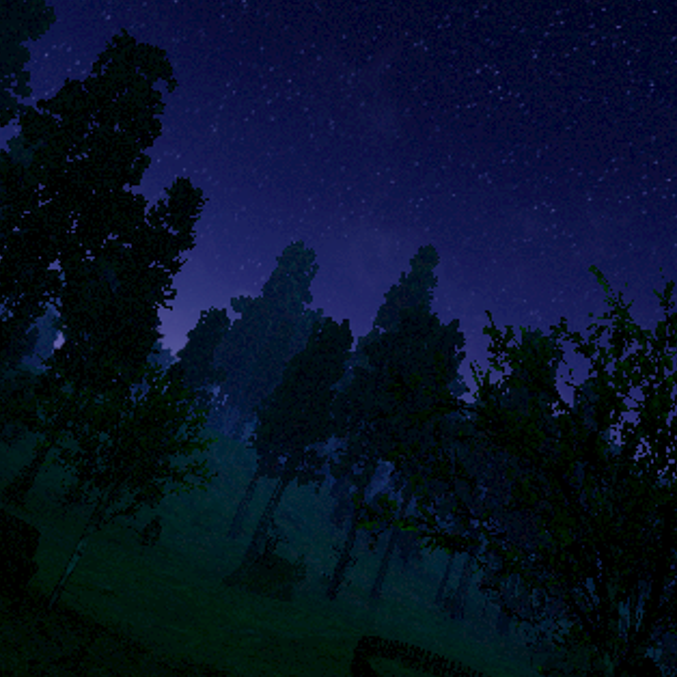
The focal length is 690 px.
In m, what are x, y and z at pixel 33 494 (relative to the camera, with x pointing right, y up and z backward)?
(-27.98, -13.69, -74.41)

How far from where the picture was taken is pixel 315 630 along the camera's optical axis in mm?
56968

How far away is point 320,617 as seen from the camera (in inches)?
2806

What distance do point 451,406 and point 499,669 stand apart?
63.6 m

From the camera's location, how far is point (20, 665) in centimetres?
2663

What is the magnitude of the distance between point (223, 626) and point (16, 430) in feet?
160

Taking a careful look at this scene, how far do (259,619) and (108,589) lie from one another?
46.3 feet

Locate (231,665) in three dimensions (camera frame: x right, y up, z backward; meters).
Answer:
(-5.00, -16.30, -40.73)

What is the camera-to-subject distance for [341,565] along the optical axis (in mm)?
81837

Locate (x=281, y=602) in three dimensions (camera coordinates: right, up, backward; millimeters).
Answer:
(-4595, -24072, -72740)

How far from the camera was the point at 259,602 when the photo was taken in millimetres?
69283

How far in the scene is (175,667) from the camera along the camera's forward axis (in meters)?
34.1

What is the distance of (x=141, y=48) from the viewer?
71994 millimetres

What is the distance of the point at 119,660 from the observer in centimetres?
3171

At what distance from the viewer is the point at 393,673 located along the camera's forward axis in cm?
4787

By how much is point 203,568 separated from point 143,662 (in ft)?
158
